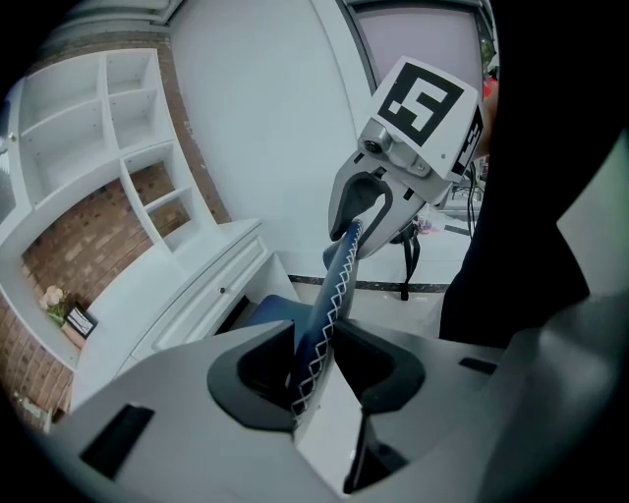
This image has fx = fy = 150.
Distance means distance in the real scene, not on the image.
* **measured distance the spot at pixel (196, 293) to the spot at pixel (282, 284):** 485 millimeters
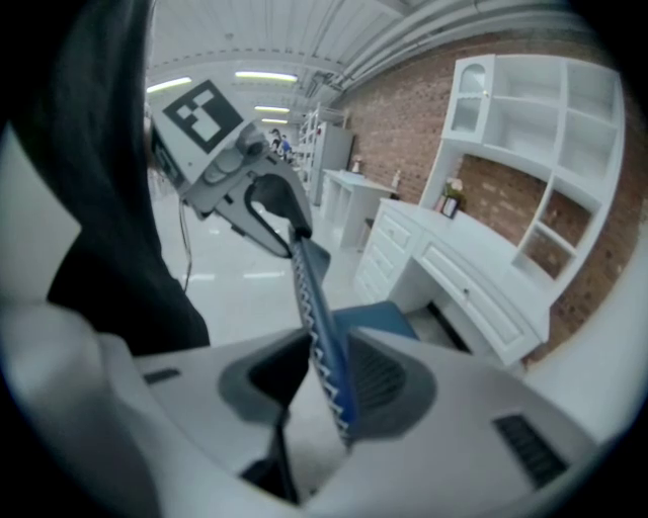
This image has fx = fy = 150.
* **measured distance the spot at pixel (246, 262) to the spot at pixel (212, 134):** 1417 millimeters
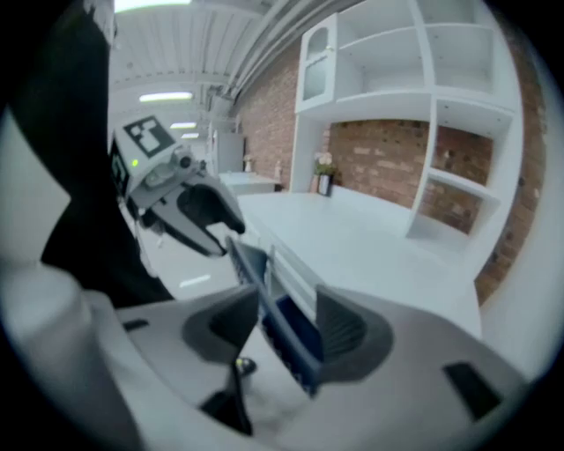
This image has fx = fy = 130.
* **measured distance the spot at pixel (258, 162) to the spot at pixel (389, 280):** 2187 millimeters
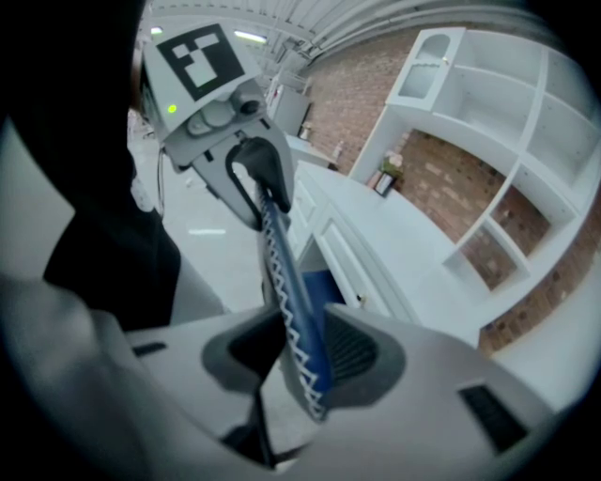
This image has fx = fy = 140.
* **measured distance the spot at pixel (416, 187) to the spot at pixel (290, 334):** 1034 millimeters
